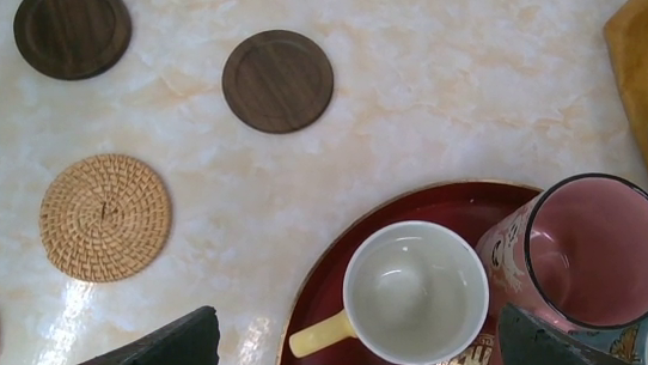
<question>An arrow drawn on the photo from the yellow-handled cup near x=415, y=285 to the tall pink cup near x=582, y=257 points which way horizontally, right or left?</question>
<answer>Right.</answer>
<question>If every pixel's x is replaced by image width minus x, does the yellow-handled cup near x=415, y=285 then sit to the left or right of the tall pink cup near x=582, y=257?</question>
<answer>Right.</answer>
